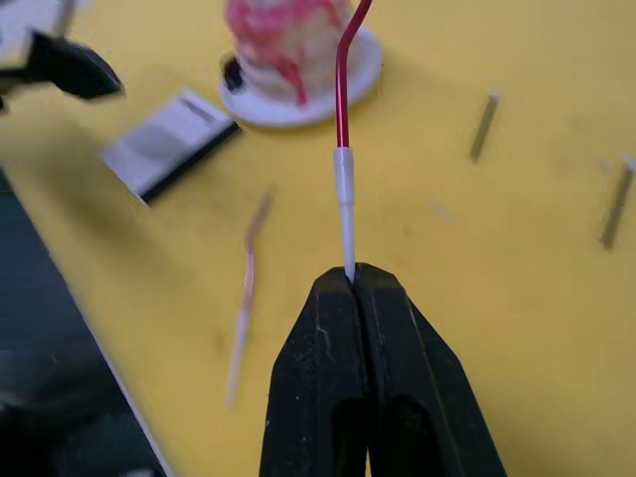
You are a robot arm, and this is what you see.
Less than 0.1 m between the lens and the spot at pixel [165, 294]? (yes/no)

No

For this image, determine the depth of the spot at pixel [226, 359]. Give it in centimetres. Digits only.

20

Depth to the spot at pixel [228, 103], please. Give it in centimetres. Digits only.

29

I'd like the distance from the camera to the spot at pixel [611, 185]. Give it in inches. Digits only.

8

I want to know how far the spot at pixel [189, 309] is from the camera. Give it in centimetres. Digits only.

22

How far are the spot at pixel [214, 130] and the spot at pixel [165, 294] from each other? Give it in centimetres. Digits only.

12

